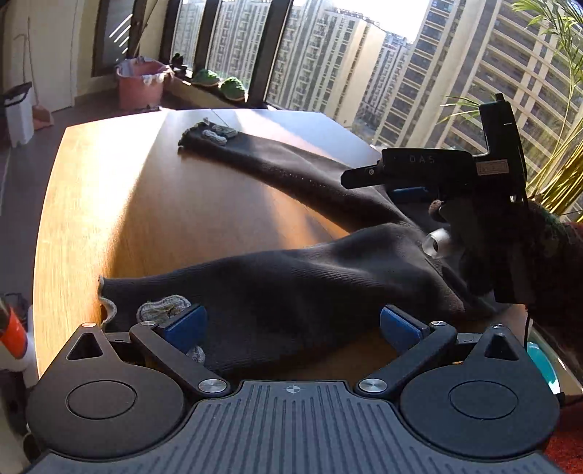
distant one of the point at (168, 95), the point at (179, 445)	point at (168, 95)
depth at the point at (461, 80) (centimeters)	78.7
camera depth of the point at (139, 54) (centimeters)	171.5
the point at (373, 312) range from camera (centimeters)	17.8
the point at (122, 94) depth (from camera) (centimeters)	144.5
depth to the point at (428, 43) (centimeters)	78.6
